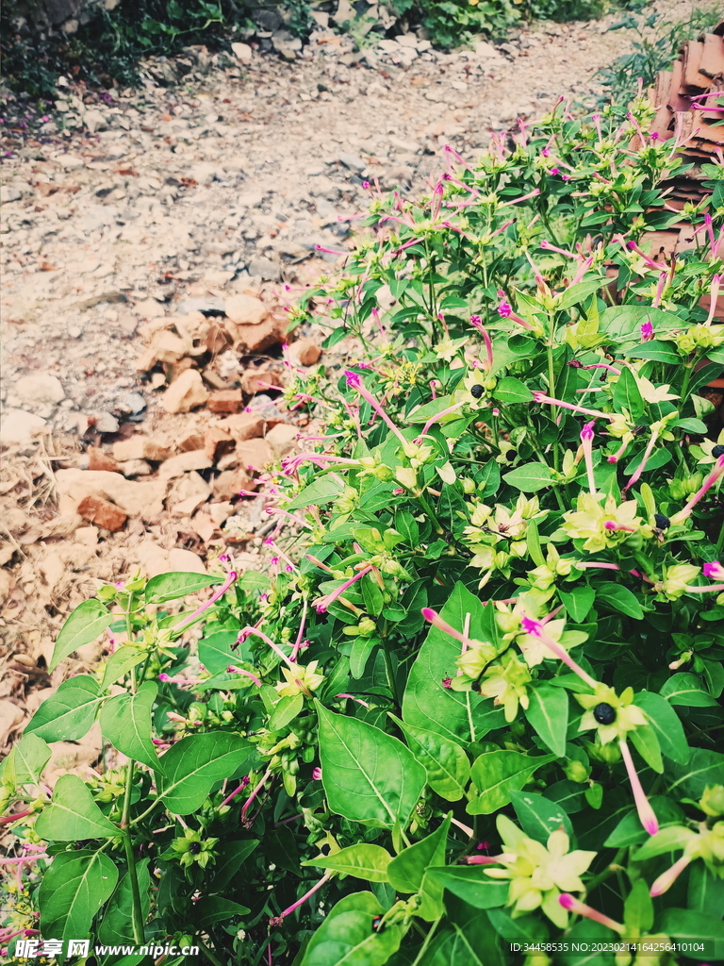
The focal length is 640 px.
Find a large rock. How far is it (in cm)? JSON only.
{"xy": [114, 491], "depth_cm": 83.2}
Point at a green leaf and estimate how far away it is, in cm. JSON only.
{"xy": [439, 667], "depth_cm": 32.8}
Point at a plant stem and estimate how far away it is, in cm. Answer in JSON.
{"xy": [132, 860], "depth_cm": 35.3}
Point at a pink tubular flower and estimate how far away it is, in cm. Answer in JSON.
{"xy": [638, 792], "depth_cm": 23.6}
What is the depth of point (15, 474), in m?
0.840
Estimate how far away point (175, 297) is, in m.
1.080
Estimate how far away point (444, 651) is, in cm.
33.0
